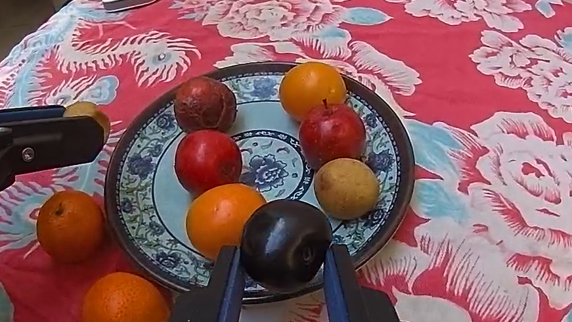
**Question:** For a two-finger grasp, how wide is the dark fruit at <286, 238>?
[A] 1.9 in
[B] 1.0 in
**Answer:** B

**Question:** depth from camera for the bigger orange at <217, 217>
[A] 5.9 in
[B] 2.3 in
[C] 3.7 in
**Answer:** A

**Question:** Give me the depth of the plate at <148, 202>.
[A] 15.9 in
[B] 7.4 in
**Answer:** B

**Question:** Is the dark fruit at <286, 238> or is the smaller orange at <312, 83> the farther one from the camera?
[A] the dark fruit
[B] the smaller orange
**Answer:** B

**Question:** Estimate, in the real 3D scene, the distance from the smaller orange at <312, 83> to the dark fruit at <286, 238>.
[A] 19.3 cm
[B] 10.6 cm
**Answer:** B

